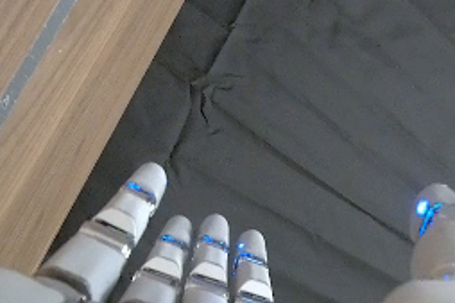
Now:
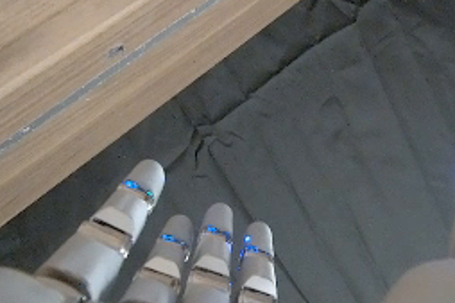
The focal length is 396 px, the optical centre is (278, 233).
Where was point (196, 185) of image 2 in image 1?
[213, 143]
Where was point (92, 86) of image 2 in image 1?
[56, 27]
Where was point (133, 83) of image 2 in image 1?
[102, 25]
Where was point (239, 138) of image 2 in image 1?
[237, 76]
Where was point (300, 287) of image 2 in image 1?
[355, 203]
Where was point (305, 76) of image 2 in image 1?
out of view
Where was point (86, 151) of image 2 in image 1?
[91, 140]
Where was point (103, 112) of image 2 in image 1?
[85, 74]
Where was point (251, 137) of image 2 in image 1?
[249, 69]
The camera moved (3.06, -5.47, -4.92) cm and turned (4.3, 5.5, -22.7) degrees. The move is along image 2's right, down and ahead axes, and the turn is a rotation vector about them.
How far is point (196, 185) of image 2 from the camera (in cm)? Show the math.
Match in image 1: (213, 143)
Lens distortion: small, but non-square pixels can throw off triangulation
Depth by eye ≈ 69.1 cm
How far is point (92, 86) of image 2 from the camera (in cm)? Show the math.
Match in image 1: (56, 27)
Lens distortion: small, but non-square pixels can throw off triangulation
Depth by eye ≈ 31.5 cm
